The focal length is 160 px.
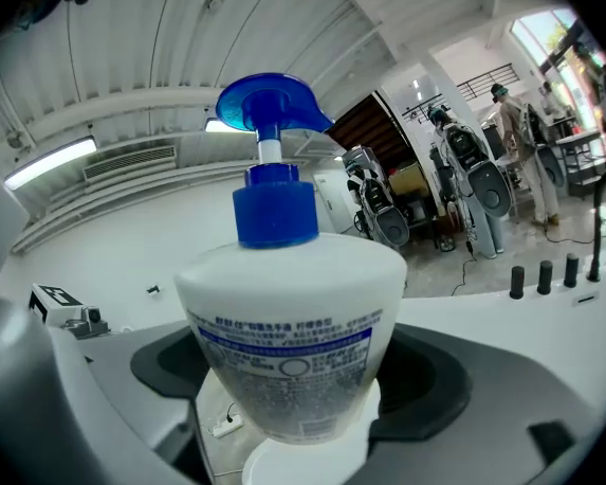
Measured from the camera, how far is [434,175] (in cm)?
223.1

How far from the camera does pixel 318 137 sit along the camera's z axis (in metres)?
3.210

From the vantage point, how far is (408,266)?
1857mm

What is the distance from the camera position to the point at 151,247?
188.4 cm

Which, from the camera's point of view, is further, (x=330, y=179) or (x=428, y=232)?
(x=330, y=179)

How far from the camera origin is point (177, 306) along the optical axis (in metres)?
1.945

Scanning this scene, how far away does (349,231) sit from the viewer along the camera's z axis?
4822 millimetres

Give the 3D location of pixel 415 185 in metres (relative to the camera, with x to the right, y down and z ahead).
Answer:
(1.787, -0.903, 2.209)

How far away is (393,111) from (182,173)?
11.656 feet

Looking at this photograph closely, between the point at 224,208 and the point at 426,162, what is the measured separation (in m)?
3.635

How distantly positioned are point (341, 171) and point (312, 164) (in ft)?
4.606

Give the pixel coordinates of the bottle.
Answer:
[291,338]

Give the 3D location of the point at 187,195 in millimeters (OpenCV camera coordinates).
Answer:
(-2015, -842, 2378)

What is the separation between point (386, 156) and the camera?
3.675 metres

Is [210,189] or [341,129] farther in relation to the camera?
[341,129]

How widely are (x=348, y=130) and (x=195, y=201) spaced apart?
3532mm

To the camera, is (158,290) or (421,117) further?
(421,117)

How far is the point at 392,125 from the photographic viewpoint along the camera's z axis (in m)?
2.835
